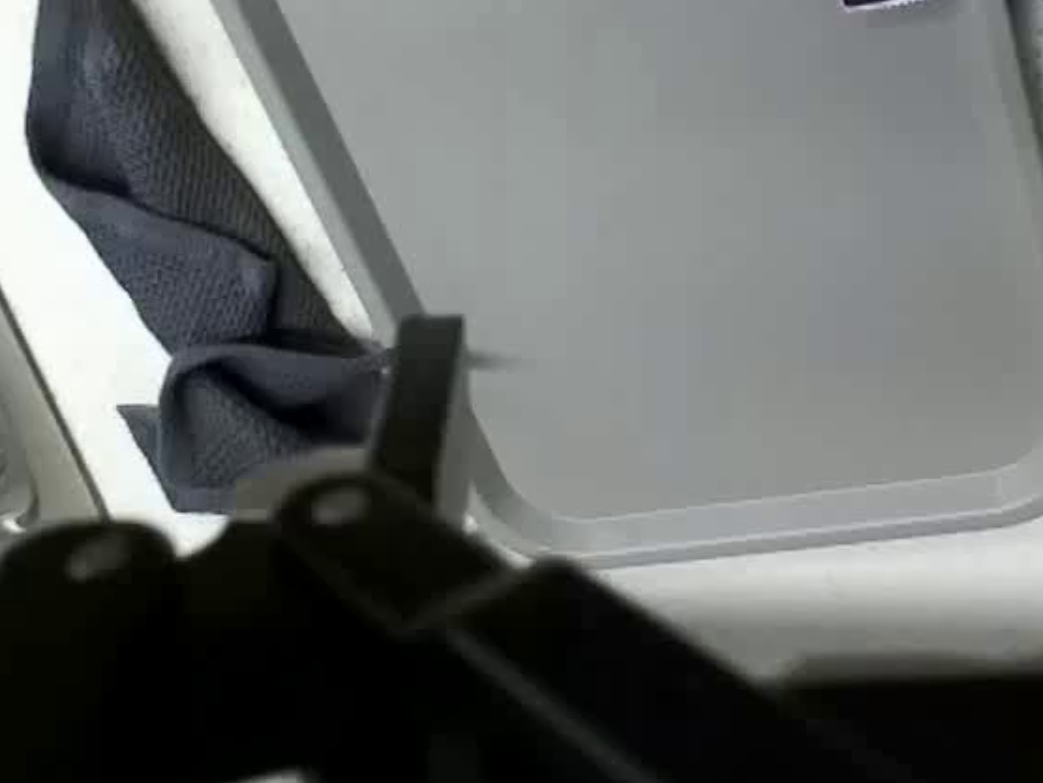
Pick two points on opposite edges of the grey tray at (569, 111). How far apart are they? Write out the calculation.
Actual size ≈ 30.2 cm
Edges: (316, 204), (1010, 12)
Size in the image = √((1010 − 316)² + (204 − 12)²) = 720 px
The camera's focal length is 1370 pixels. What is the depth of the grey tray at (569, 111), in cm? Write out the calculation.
Depth = focal length × actual size ÷ size in the image = 1370 × 30.2 ÷ 720 = 57.5 cm
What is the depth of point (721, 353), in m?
0.62
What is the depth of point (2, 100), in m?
0.64
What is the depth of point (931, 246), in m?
0.57
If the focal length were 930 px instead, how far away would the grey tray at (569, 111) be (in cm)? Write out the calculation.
Depth = focal length × actual size ÷ size in the image = 930 × 30.2 ÷ 720 = 39.0 cm
